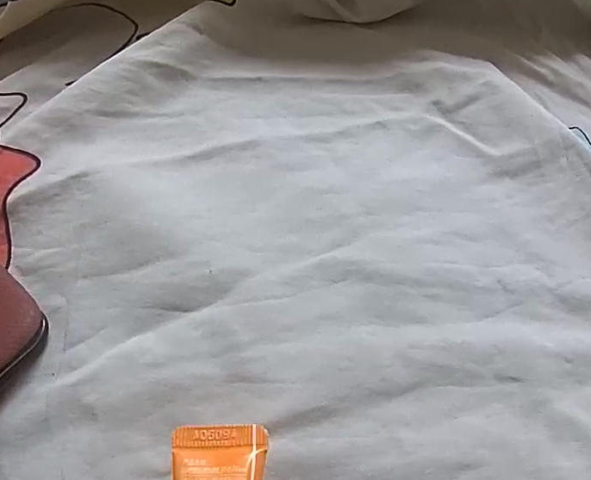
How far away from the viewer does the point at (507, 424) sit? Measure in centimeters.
around 14 cm
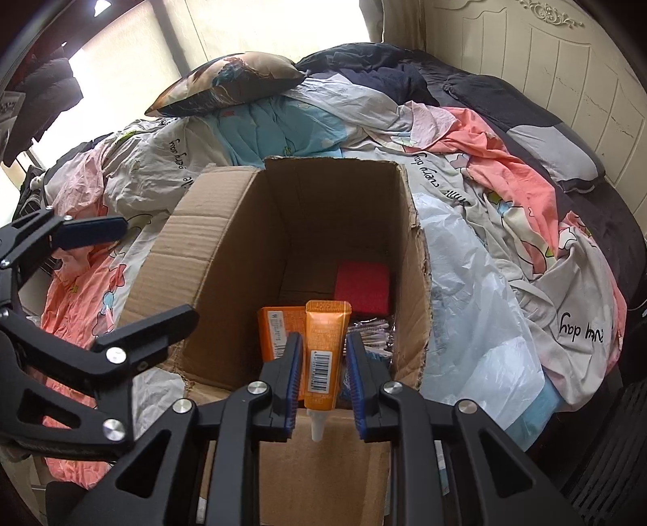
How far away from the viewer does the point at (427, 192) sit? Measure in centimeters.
around 42 cm
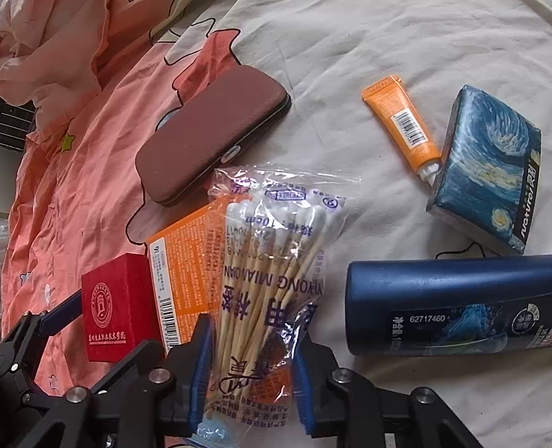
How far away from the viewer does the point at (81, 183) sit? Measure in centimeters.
around 26 cm
